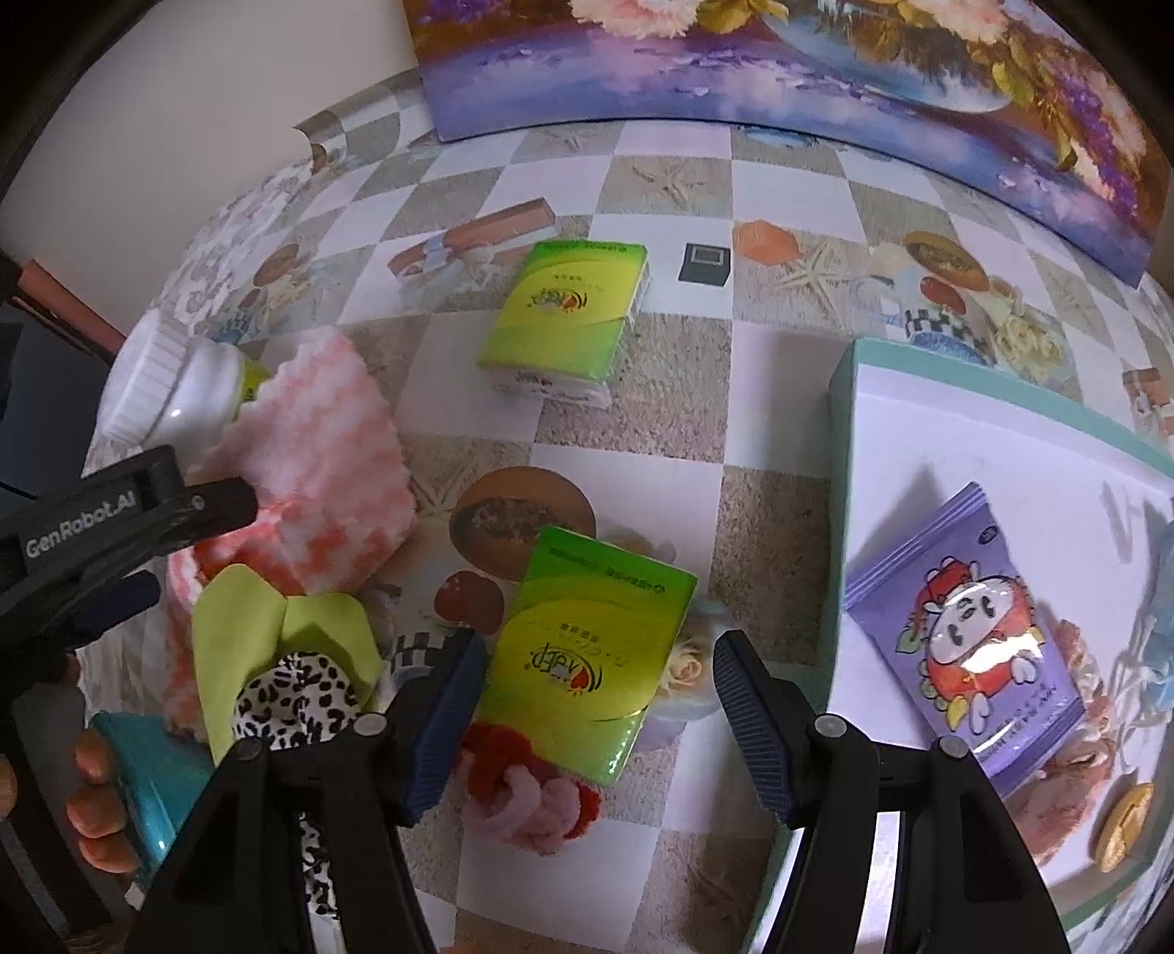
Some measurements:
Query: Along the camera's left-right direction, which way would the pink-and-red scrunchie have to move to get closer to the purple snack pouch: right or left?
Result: right
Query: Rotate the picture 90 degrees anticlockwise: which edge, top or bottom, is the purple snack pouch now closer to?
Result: top
